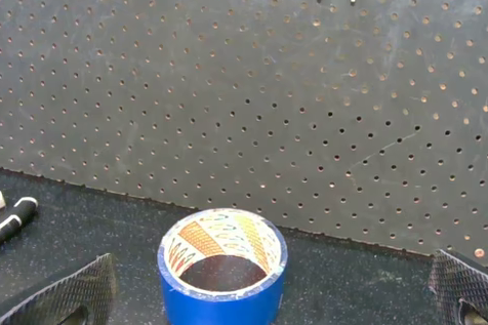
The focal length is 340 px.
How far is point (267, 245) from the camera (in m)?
0.259
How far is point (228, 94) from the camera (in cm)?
32.3
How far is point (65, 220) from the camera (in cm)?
31.8
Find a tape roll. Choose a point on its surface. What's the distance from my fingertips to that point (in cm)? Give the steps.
Where the fingertips would meet: at (274, 257), depth ~ 9.9 cm
Tape roll: at (219, 233), depth ~ 27.9 cm
Ahead = object depth - fingertip depth = 27.9 - 9.9 = 18.0 cm
Right of the fingertips ~ -4.5 cm
Down from the fingertips ~ 3.5 cm
Straight-line distance = sqrt(ahead**2 + right**2 + down**2) = sqrt(18.0**2 + (-4.5)**2 + 3.5**2) = 18.9 cm
